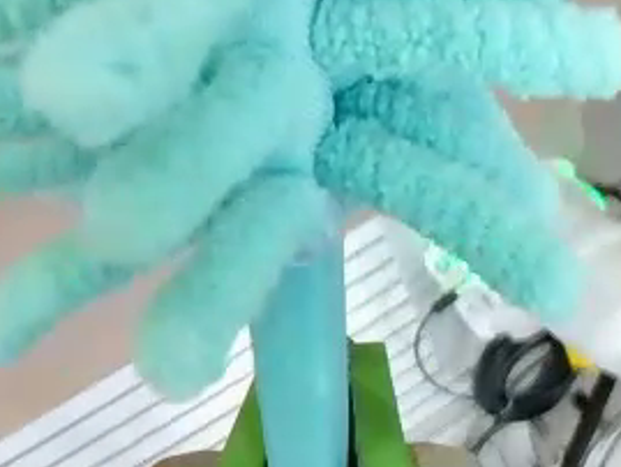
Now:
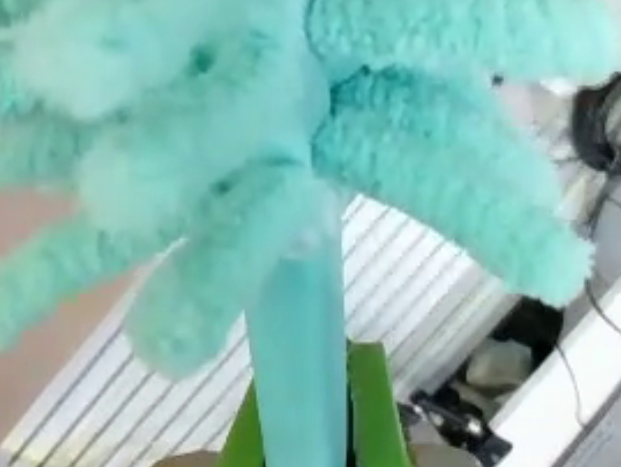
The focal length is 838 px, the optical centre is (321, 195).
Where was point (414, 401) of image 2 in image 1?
out of view
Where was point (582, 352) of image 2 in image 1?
out of view
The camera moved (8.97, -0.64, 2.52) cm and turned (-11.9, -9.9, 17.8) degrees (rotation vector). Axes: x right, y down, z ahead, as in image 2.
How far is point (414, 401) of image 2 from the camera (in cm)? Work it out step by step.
In image 1: out of view, so can't triangulate
Depth by eye ≈ 86.0 cm
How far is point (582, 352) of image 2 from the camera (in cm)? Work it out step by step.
In image 1: out of view, so can't triangulate
Depth by eye ≈ 90.7 cm
